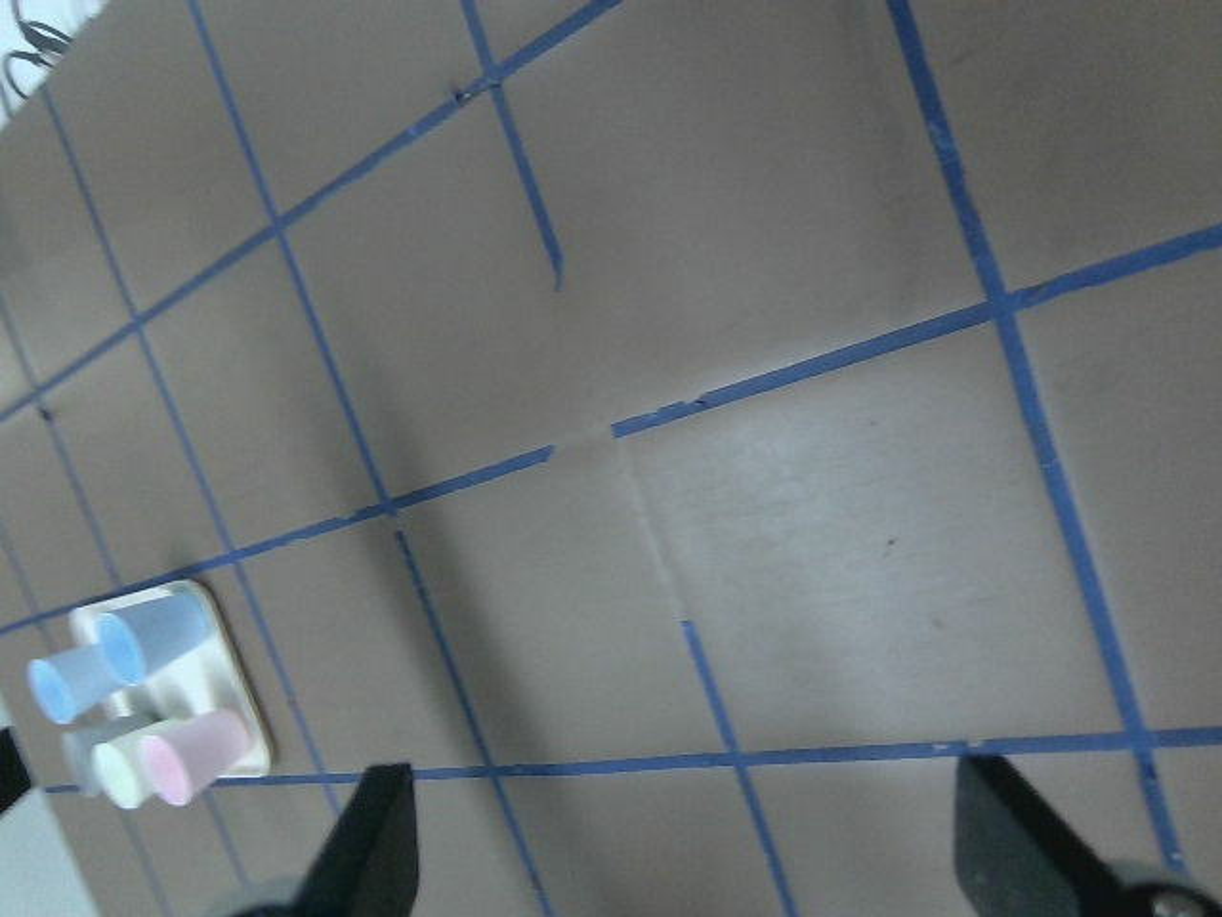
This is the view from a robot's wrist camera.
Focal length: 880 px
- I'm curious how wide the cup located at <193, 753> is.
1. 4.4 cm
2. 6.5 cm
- 2.
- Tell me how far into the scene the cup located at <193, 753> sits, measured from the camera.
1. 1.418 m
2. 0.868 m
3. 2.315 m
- 2.
